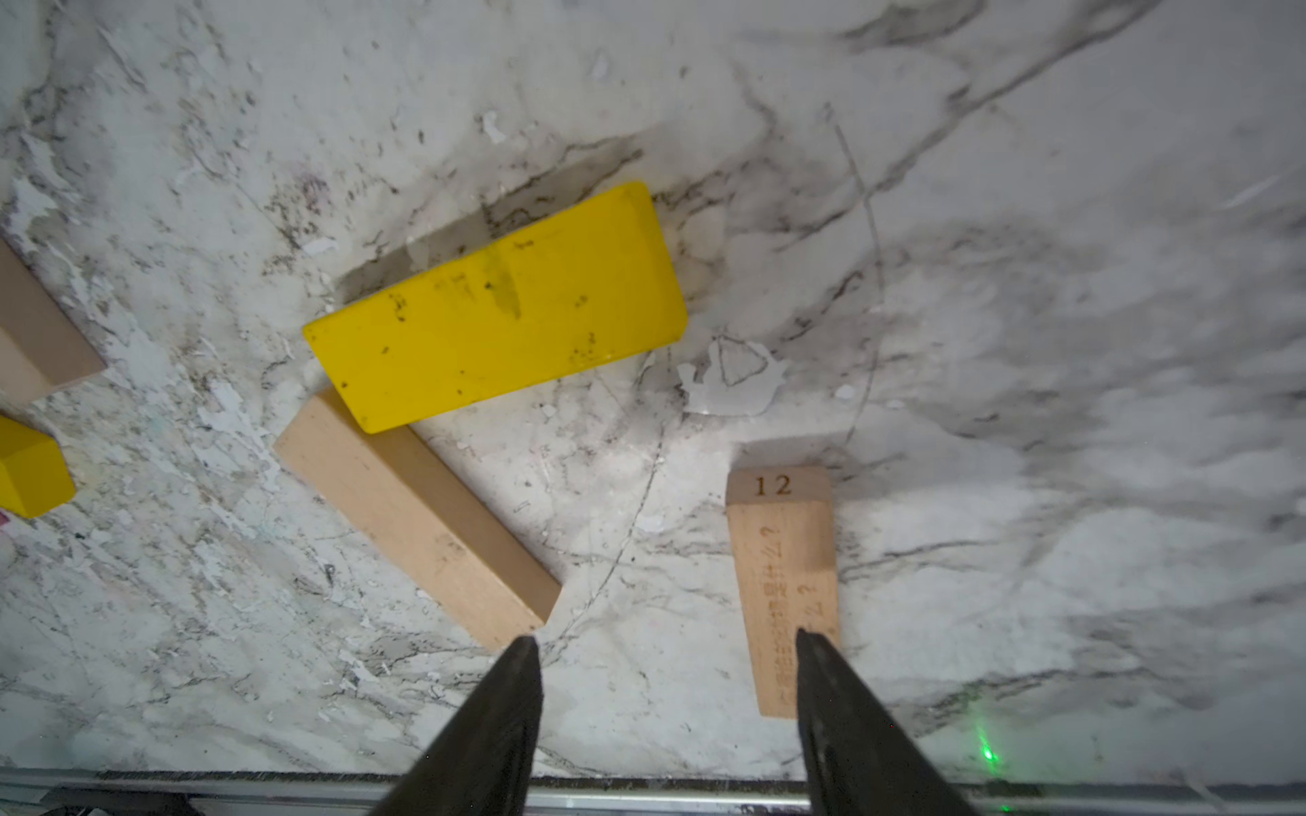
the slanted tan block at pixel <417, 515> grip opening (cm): 3
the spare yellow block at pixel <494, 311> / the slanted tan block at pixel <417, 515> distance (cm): 7
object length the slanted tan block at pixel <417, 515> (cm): 9
